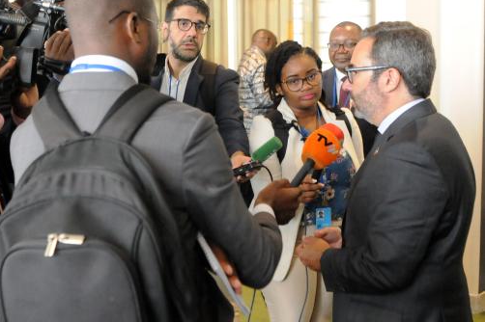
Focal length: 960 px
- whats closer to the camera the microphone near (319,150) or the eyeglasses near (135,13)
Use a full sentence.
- Of the microphone near (319,150) and the eyeglasses near (135,13), the camera is closer to the eyeglasses.
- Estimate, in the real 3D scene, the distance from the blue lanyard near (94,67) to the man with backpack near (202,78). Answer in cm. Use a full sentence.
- Taking depth into account, the blue lanyard near (94,67) and the man with backpack near (202,78) are 178 cm apart.
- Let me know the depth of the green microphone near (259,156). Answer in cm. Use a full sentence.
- The scene depth at the green microphone near (259,156) is 320 cm.
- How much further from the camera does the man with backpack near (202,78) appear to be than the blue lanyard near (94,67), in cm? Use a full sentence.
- How much farther the man with backpack near (202,78) is than the blue lanyard near (94,67) from the camera: 176 cm.
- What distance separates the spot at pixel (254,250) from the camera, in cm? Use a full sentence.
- Seen from the camera, the spot at pixel (254,250) lies at a depth of 223 cm.
